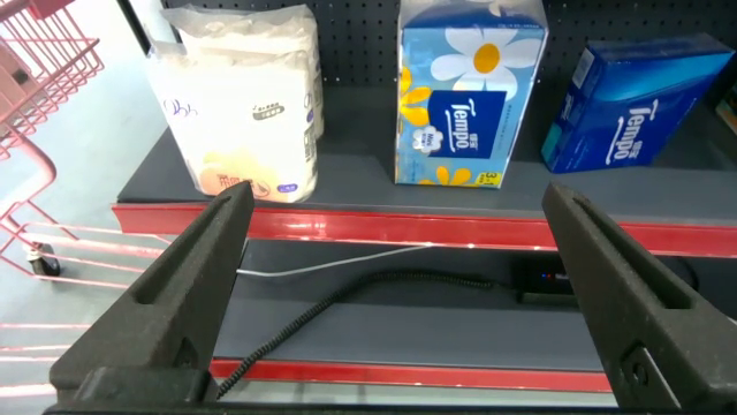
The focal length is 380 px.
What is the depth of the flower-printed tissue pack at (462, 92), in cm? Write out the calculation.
Physical size ≈ 13.2 cm
Endpoints: (398, 91), (529, 94)
Apparent size = √((529 − 398)² + (94 − 91)²) = 131 px
Distance = focal length × physical size ÷ apparent size = 380 × 13.2 ÷ 131 = 38.3 cm
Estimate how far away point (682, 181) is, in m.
0.492
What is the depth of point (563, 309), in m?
0.793
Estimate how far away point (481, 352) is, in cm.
74.1
